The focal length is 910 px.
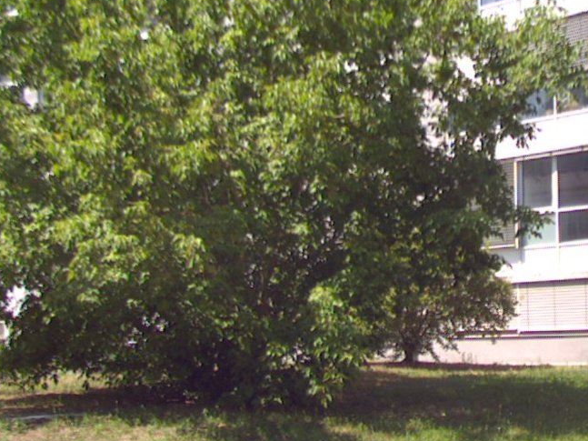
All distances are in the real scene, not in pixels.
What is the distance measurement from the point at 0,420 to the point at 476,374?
10.7 metres

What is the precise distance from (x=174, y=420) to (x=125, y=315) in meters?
2.07

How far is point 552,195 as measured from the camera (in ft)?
71.7

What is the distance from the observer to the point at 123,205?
8.73 metres

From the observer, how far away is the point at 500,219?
10.2m

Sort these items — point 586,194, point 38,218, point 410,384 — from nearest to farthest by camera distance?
point 38,218
point 410,384
point 586,194

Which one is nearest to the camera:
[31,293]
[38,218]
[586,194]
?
[38,218]

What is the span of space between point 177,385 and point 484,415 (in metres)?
3.68

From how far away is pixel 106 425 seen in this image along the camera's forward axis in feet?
37.4

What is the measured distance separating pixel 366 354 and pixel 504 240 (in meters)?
1.91

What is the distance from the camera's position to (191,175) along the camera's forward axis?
8.04 meters

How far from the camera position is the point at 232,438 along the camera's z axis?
956 centimetres

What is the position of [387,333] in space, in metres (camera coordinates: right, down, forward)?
(1.09, 1.25, 10.34)

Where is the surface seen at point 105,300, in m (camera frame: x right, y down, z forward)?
(-1.94, 0.83, 9.73)

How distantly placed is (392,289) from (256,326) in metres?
2.57

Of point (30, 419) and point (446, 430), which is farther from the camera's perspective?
point (30, 419)

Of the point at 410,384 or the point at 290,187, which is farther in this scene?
the point at 410,384

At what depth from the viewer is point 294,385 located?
10089 millimetres

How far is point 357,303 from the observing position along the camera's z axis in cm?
998

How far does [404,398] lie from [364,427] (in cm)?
411

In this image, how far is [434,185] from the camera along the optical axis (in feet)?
34.5

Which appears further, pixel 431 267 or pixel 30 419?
pixel 30 419

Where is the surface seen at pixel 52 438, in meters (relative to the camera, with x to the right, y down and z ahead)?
(-2.58, 2.28, 9.90)
